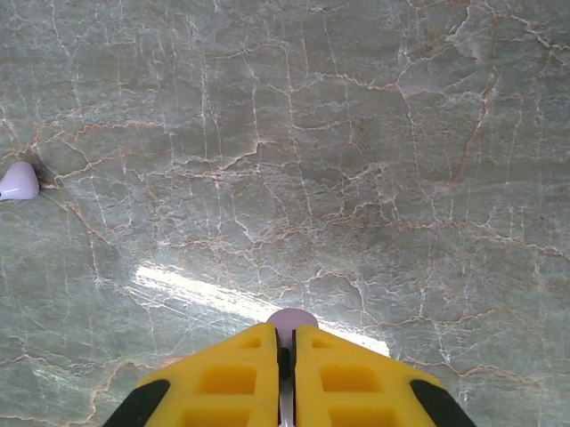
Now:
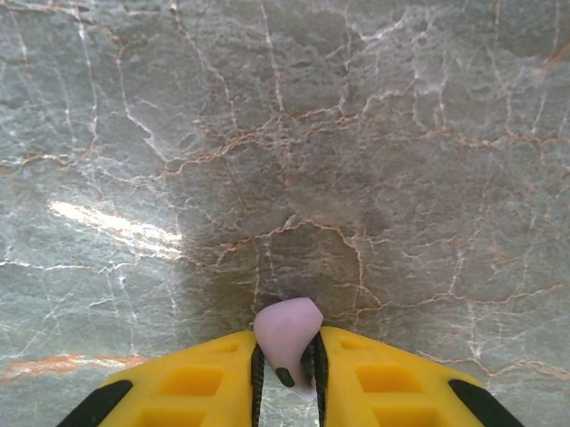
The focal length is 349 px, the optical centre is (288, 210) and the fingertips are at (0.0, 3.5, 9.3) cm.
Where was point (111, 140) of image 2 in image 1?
[227, 232]
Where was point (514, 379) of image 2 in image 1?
[478, 379]
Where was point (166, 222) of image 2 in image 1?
[252, 274]
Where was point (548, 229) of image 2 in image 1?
[474, 274]
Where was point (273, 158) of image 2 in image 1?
[308, 239]
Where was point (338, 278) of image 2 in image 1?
[349, 306]
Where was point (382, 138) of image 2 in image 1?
[365, 226]
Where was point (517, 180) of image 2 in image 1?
[447, 245]
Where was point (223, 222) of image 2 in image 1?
[283, 274]
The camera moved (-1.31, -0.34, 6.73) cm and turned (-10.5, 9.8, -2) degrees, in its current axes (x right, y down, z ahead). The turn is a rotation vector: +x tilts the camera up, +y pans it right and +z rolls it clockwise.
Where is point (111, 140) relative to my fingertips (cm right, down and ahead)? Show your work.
Same point in image 1: (227, 232)
Lens distortion: small
With the camera's turn undone = (227, 232) rotated by (10.5, -9.8, 2) degrees = (163, 164)
Shift in x = 163 - 111 = 52 px
Pixels from centre = 163 - 288 = -125 px
Depth = (focal length × move right - pixels from centre × move ahead) / shift = (349 × (-1.31) - (-125) × 6.73) / 52 = (-457.19 - (-841.25)) / 52 = 384.06 / 52 = 7.4 cm
Right of the camera = (x - centre x) × depth / focal length = (111 - 288) × 7.4 / 349 = -3.8 cm
Down from the camera = (y - centre y) × depth / focal length = (140 - 210) × 7.4 / 349 = -1.5 cm
From the fingertips = (right, down, depth) - fingertips = (-3.8, -1.5, 7.4) - (0.0, 3.5, 9.3) = (-3.8, -5.0, -1.9) cm
Between the fingers? no
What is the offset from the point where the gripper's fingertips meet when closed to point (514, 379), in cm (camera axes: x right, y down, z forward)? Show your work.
Same point in image 1: (478, 379)
Lens distortion: small
With the camera's turn undone = (478, 379) rotated by (10.5, -9.8, 2) degrees = (393, 302)
Shift in x = 393 - 514 = -121 px
Pixels from centre = 393 - 288 = 105 px
Depth = (focal length × move right - pixels from centre × move ahead) / shift = (349 × (-1.31) - 105 × 6.73) / (-121) = (-457.19 - 706.65) / (-121) = -1163.84 / (-121) = 9.6 cm
Right of the camera = (x - centre x) × depth / focal length = (514 - 288) × 9.6 / 349 = 6.2 cm
Down from the camera = (y - centre y) × depth / focal length = (379 - 210) × 9.6 / 349 = 4.6 cm
From the fingertips = (right, down, depth) - fingertips = (6.2, 4.6, 9.6) - (0.0, 3.5, 9.3) = (6.2, 1.1, 0.3) cm
Between the fingers? no
